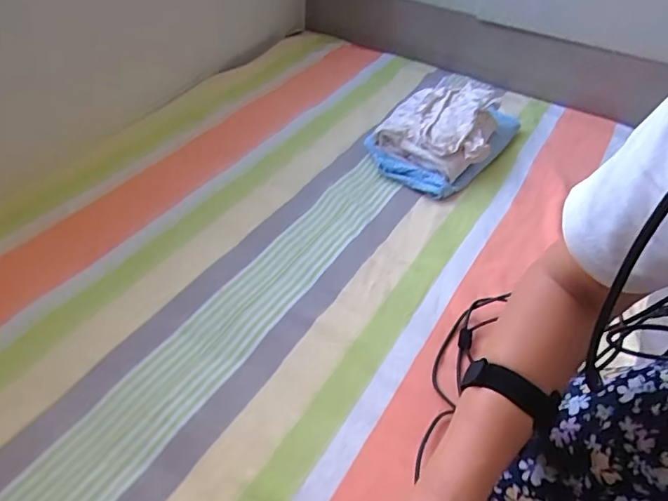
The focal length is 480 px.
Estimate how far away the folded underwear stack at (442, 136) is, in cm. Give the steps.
Opposite edges: (396, 181), (492, 86)
Physical size ≈ 26.5 cm
Apparent size = sqrt((492 - 396)^2 + (181 - 86)^2) = 135 px
Depth = focal length * physical size / apparent size = 480 * 26.5 / 135 = 94.2 cm
